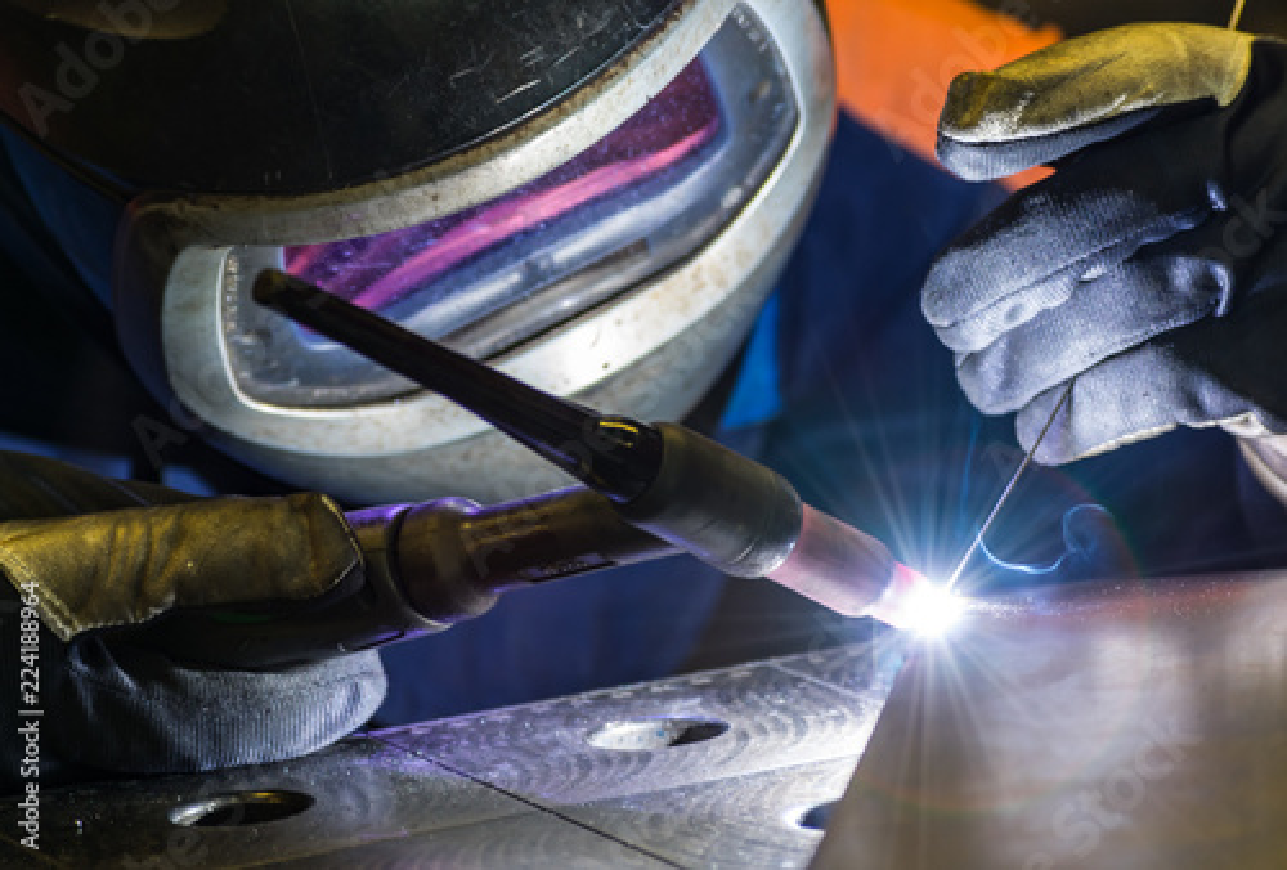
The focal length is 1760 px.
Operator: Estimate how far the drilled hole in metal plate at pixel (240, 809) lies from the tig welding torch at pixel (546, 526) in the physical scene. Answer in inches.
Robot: 4 in.
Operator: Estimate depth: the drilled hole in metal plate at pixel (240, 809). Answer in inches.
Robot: 15 in.
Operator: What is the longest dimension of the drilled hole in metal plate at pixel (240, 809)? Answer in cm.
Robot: 3 cm.
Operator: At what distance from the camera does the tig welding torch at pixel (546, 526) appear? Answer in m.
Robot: 0.37 m.
